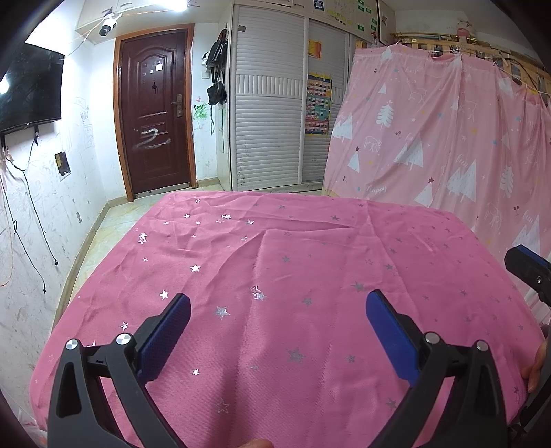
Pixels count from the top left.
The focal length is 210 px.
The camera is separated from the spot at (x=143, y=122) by 1.77 metres.
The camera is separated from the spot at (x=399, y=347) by 0.07 metres.
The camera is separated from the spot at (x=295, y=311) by 0.16 metres.
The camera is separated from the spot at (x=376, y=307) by 0.10 metres.
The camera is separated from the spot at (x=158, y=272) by 0.18 metres.
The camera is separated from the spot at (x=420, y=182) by 1.00 metres.
